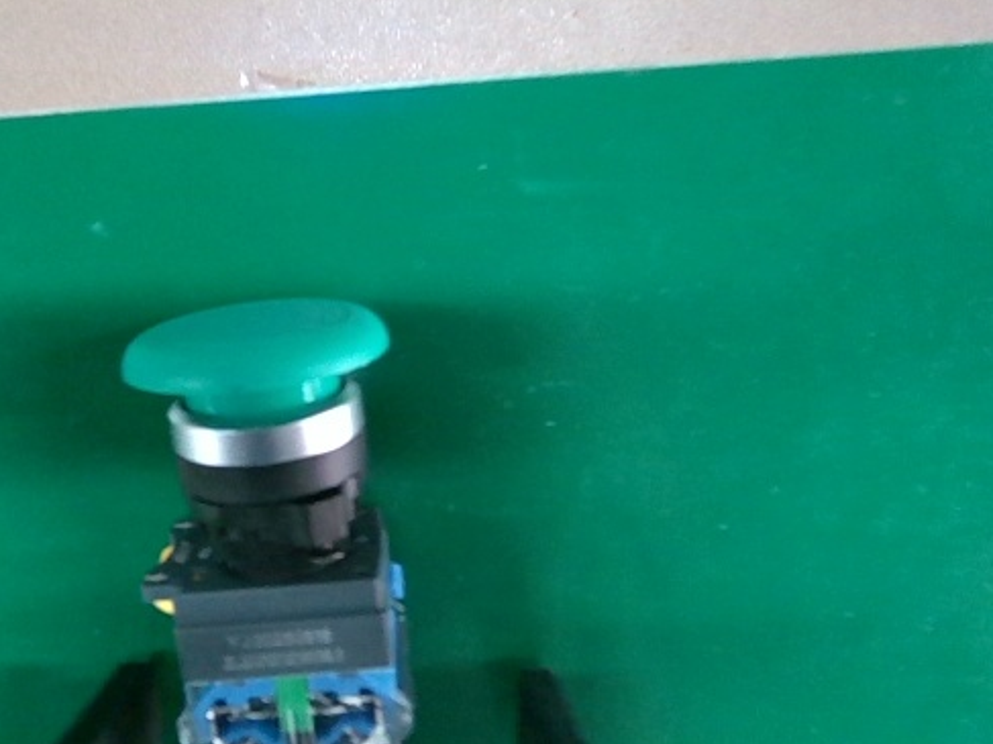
The green button at (280,535): does the gripper go up or down in its camera picture to point straight at it? -> Up
